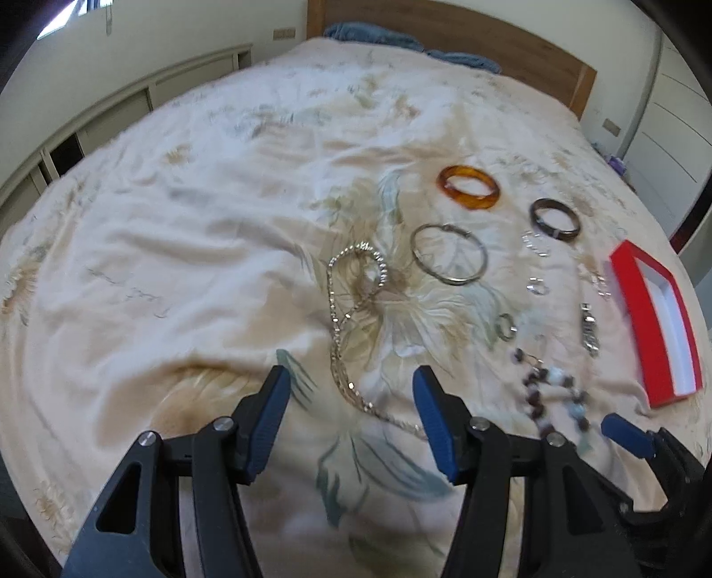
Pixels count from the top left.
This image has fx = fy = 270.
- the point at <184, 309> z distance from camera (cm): 15
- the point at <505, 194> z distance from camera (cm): 29
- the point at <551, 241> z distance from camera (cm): 25
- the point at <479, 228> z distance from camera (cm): 24
